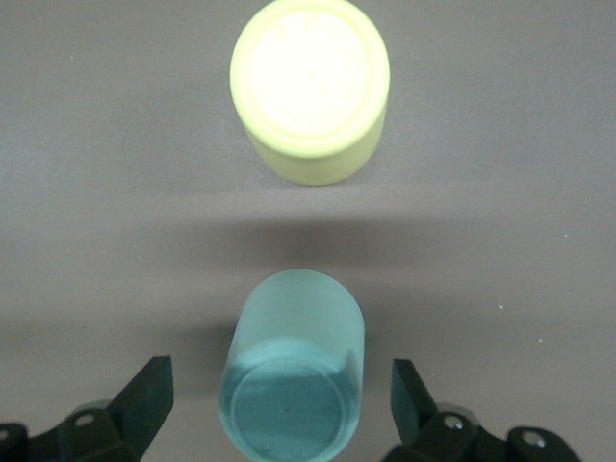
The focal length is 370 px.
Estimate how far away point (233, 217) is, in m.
0.217
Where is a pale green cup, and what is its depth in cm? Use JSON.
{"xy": [294, 374], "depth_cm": 13.9}
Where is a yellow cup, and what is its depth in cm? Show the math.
Pixel: (310, 89)
Edges: (231, 92), (388, 92)
Size in pixels = 388 - 231 = 157 px
Real size ≈ 5.5 cm
Distance from the camera = focal length × real size / size in pixels = 370 × 5.5 / 157 = 13.0 cm
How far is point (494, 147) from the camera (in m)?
0.207
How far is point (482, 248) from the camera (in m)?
0.214
